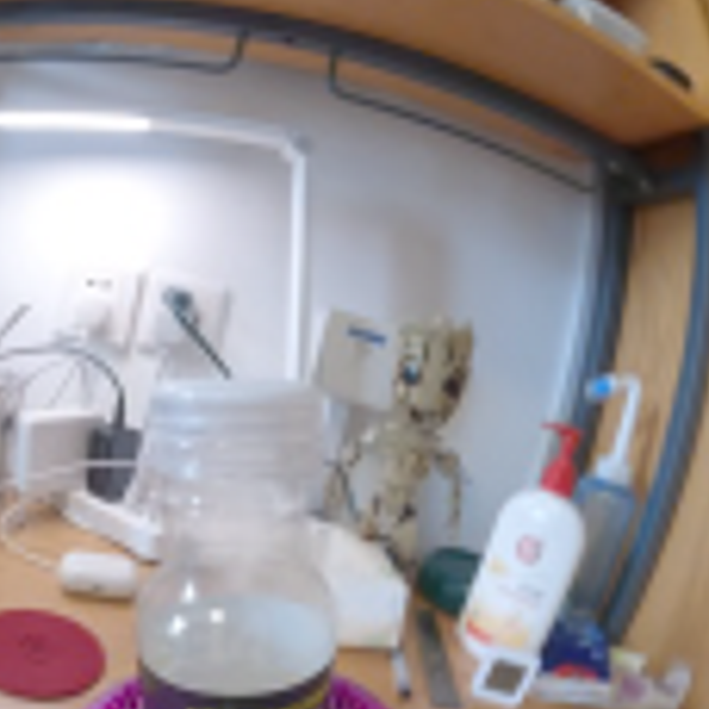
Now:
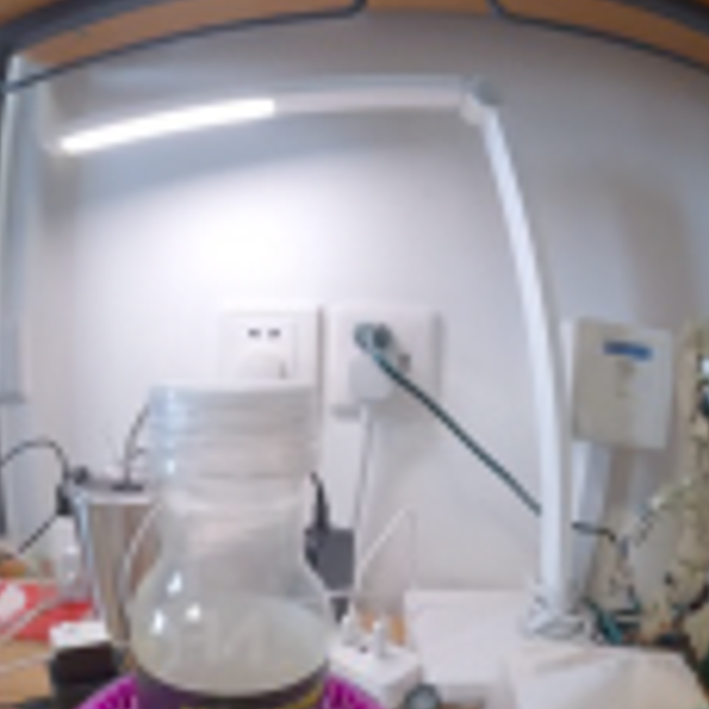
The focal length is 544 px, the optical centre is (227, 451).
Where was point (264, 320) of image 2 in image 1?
[100, 273]
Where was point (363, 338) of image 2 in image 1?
[169, 298]
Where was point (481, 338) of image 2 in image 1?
[257, 312]
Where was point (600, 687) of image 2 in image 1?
[301, 536]
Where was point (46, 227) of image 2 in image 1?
out of view
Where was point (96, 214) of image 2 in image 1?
out of view
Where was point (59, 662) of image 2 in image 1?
out of view
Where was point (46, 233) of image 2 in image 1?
out of view
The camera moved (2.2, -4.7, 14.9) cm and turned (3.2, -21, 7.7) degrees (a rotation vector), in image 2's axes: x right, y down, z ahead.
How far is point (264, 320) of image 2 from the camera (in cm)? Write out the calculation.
Match in image 1: (100, 273)
Lens distortion: too large to triangulate
Depth by eye ≈ 42.8 cm
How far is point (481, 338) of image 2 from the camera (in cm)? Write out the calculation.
Match in image 1: (257, 312)
Lens distortion: too large to triangulate
Depth by eye ≈ 37.8 cm
